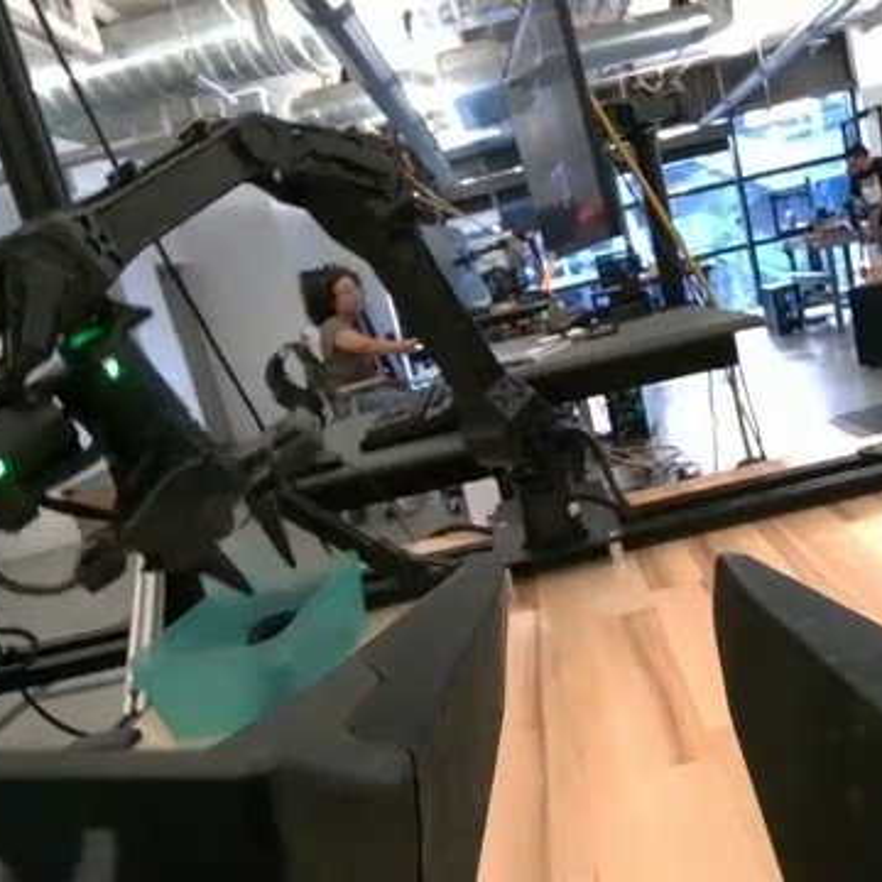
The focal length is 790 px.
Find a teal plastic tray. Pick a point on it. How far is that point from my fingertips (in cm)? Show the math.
Where the fingertips would meet: pixel (621, 582), depth ≈ 10.9 cm
Teal plastic tray: pixel (216, 674), depth ≈ 57.2 cm
Forward = object depth − fingertip depth = 57.2 − 10.9 = 46.3 cm
Right of the fingertips ≈ -24.8 cm
Down from the fingertips ≈ 14.7 cm
Total distance = √(forward² + right² + down²) = √(46.3² + (-24.8)² + 14.7²) = 54.5 cm
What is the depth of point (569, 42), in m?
1.041
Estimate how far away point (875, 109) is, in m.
5.057
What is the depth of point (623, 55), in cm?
512.1
